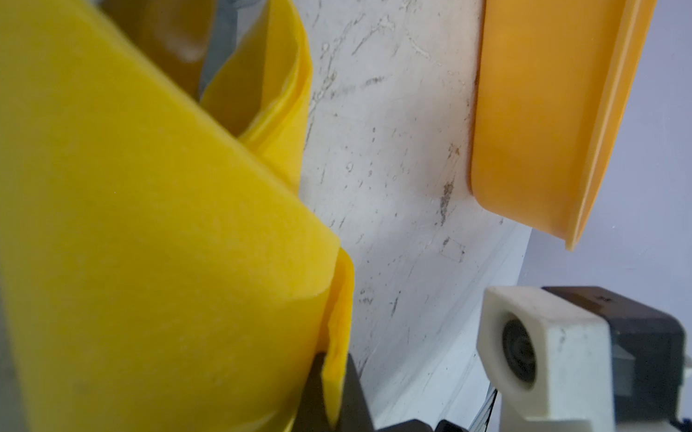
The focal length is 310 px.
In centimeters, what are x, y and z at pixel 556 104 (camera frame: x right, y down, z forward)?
(10.5, -5.3, 15.7)

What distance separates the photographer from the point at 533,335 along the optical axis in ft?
0.31

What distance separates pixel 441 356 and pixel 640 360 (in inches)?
7.97

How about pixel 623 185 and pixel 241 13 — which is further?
pixel 623 185

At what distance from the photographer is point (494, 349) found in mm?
116

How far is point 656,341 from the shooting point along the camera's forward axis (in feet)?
0.31

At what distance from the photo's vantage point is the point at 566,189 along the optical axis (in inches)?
6.68

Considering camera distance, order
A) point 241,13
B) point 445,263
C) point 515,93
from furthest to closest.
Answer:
point 445,263, point 515,93, point 241,13

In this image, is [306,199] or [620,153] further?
[620,153]

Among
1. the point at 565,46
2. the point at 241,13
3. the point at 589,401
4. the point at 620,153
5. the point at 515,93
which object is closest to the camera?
the point at 241,13

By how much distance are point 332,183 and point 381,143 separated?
3.1 cm

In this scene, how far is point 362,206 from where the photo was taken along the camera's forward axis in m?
0.13

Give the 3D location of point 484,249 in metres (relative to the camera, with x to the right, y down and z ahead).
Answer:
(0.129, 0.028, 0.302)

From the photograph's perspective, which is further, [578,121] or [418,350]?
[418,350]

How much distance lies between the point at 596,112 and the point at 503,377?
0.392ft

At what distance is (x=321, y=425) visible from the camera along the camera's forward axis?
0.230 ft

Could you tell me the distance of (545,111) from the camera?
0.16 meters

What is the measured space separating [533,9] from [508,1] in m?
0.01

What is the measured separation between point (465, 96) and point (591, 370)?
0.458ft

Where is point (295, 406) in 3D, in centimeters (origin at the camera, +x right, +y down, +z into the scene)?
(-1.4, 4.9, 9.0)

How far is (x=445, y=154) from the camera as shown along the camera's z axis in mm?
184

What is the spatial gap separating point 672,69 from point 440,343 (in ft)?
1.58

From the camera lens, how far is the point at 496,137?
189 mm
